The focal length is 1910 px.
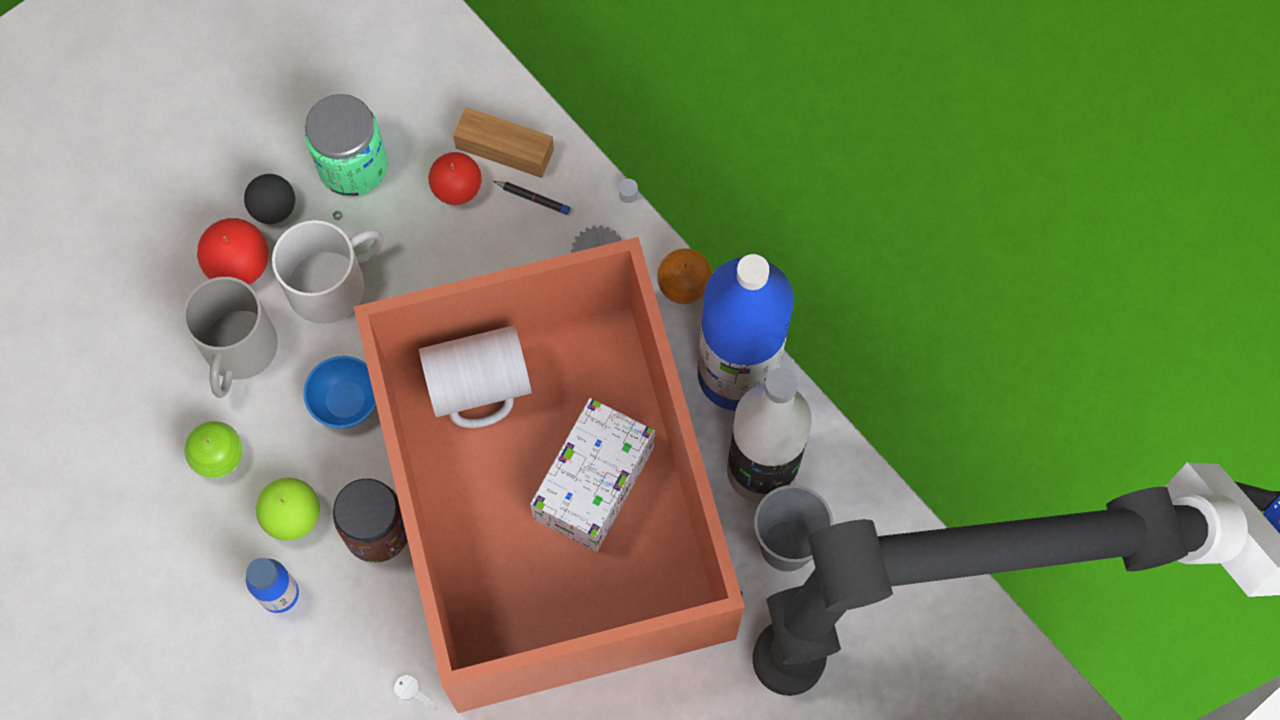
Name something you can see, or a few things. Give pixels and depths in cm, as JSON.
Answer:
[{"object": "pen", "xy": [534, 197], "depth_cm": 216.2}, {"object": "bottle", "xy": [768, 436], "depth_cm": 186.1}]

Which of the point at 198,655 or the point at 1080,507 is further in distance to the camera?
the point at 1080,507

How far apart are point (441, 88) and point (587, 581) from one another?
0.606 m

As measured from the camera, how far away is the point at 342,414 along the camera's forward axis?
208.6 centimetres

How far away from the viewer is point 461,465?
6.787 feet

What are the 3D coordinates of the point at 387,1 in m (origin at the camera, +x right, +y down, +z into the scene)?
(-0.297, -0.422, 2.254)

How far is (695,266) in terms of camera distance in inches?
82.15

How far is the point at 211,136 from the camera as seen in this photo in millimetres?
2198

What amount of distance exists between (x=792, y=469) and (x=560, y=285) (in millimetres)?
310

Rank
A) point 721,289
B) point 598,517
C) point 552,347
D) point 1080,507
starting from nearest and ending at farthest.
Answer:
point 721,289
point 598,517
point 552,347
point 1080,507

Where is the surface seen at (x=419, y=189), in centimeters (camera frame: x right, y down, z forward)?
(-25.1, -19.4, 217.6)

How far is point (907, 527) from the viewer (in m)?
2.050

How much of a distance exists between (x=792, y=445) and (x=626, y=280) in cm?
29.1

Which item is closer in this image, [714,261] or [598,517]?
[598,517]

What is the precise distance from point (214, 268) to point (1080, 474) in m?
1.287

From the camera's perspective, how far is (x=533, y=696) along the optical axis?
1.991 metres

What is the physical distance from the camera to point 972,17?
2.952 m

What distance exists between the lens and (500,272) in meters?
1.961
